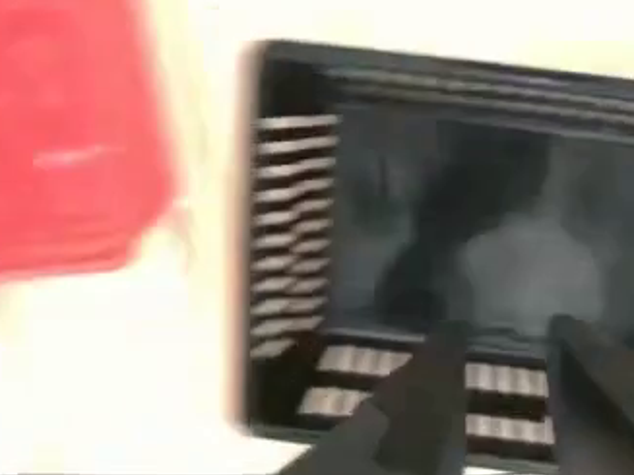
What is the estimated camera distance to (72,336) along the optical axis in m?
0.32

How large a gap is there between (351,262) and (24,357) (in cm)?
17.3

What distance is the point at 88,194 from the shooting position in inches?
11.83

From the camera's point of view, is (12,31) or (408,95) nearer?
(408,95)

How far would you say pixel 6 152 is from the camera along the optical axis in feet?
1.00

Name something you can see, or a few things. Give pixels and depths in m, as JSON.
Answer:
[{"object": "black basket", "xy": [524, 235], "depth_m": 0.242}]

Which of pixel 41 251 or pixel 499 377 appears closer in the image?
pixel 499 377

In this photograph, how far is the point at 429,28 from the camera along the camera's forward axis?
0.789 feet

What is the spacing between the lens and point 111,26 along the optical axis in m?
0.28

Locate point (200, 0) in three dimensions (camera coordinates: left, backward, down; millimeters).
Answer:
(45, -265, -95)

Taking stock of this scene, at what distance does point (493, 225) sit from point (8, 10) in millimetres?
219

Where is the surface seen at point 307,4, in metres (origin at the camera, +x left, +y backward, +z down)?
(0.003, -0.253, -0.092)

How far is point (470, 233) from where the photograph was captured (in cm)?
24.8

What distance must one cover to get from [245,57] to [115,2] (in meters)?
0.06

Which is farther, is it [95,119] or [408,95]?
[95,119]

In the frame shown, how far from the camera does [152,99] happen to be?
11.08 inches

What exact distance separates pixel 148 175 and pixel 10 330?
0.351 ft

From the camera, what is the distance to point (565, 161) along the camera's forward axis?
233 millimetres
